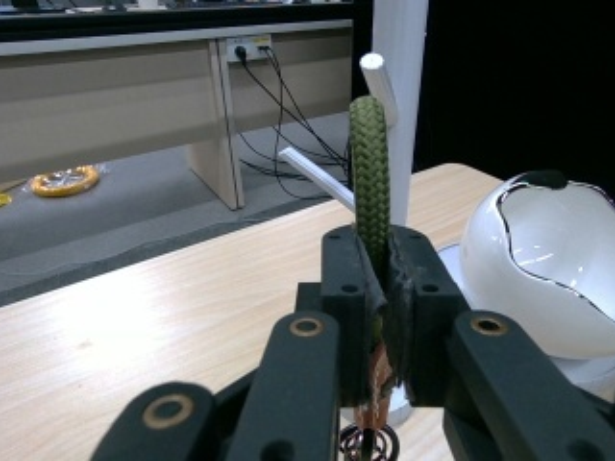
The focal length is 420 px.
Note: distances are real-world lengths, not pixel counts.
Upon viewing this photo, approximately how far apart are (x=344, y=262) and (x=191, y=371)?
0.248 metres

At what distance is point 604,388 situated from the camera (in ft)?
0.874

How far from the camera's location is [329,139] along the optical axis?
1930 millimetres

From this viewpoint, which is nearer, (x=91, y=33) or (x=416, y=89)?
(x=416, y=89)

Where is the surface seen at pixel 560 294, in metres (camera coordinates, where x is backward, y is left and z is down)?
(-0.225, -0.143, 0.037)

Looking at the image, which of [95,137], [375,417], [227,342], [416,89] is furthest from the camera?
[95,137]

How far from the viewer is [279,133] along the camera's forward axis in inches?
83.44

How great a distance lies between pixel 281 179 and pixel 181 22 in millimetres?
967

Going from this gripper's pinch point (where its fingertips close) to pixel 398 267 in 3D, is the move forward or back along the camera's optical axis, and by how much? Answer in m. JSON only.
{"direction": "back", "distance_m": 0.021}

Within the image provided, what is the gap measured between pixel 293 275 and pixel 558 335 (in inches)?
8.81

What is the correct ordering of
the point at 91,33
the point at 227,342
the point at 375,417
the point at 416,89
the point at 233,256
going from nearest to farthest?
the point at 375,417, the point at 416,89, the point at 227,342, the point at 233,256, the point at 91,33

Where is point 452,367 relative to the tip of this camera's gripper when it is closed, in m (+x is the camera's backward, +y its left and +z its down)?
(0.038, -0.009, 0.018)

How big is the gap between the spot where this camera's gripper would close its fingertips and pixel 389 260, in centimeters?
0.9

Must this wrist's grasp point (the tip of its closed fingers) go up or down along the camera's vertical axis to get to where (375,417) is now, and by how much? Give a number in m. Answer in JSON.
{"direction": "down", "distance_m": 0.042}

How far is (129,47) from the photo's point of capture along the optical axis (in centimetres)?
139.2

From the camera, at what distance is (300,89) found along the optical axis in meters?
1.735

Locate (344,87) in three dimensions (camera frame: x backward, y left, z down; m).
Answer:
(-1.834, -0.168, -0.632)

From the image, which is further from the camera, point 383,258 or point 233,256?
point 233,256

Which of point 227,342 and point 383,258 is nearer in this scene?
point 383,258

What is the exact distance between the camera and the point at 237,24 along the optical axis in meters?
1.357

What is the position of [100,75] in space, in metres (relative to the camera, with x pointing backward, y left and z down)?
(-1.395, 0.665, -0.501)

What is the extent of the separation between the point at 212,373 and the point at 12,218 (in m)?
1.959

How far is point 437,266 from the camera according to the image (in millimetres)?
87

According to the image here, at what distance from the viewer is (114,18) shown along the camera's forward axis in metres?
1.174

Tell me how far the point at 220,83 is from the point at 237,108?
122mm

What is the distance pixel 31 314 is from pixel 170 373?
14.8 centimetres

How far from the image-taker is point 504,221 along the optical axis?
0.824 feet
